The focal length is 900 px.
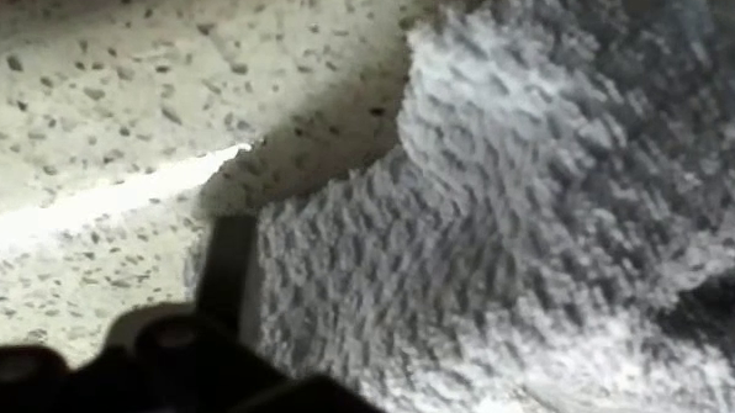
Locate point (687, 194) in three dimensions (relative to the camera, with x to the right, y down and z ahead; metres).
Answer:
(0.055, -0.002, 0.156)

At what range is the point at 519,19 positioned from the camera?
0.522 feet

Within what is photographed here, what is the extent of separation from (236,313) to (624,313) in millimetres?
70

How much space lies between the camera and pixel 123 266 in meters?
0.229

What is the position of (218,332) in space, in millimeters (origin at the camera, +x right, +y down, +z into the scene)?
(-19, 16, 117)

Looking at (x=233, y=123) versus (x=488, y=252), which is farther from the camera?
(x=233, y=123)

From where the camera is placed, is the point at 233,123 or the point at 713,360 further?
the point at 233,123

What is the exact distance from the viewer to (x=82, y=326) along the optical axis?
0.806 feet

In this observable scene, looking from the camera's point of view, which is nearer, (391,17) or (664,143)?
(664,143)

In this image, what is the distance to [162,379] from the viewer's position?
0.107m

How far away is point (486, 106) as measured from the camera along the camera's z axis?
0.551 feet

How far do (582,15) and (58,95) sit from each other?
0.110 meters

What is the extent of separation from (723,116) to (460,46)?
47mm

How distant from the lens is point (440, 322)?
16.9 cm

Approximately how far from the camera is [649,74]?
15.7 cm

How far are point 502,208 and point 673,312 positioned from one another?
3.5cm

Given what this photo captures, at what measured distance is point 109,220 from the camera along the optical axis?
218mm
